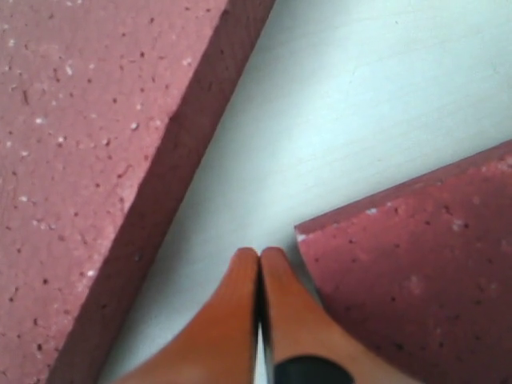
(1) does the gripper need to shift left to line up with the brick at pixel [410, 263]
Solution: no
